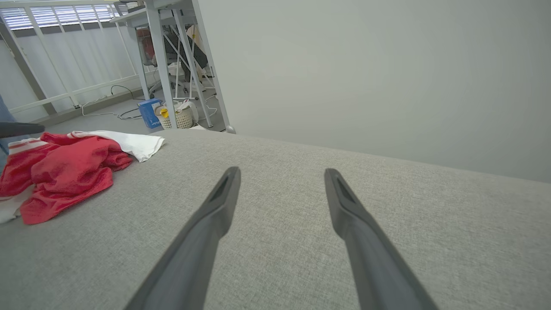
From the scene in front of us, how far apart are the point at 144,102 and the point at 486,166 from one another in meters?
1.703

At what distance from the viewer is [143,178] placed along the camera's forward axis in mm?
302

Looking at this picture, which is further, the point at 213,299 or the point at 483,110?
the point at 483,110

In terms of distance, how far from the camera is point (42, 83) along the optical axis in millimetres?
1888

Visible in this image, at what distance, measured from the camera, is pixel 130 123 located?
64.74 inches

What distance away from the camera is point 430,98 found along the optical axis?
0.367 m

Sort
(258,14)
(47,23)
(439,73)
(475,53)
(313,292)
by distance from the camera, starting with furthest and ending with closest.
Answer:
(47,23)
(258,14)
(439,73)
(475,53)
(313,292)

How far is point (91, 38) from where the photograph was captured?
2075 mm

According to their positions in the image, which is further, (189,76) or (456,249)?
(189,76)

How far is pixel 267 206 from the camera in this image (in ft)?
0.713

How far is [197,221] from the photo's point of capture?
7.4 centimetres

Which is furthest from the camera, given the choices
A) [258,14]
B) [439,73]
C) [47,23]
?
[47,23]

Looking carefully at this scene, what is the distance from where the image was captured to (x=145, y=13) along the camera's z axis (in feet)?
3.919

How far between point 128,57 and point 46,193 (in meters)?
2.761

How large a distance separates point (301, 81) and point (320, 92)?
5.4cm

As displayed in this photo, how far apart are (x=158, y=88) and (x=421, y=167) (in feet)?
8.519

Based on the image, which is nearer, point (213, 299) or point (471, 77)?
point (213, 299)

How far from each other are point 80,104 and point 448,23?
295.3 centimetres

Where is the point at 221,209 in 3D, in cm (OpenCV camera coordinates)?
(-2.0, 2.1, 8.0)

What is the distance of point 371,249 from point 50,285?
0.269m

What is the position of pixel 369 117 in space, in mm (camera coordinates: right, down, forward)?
(200, -80, 447)

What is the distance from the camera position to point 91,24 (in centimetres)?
204.4

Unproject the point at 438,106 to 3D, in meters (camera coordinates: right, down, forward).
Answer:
(0.289, -0.085, 0.366)
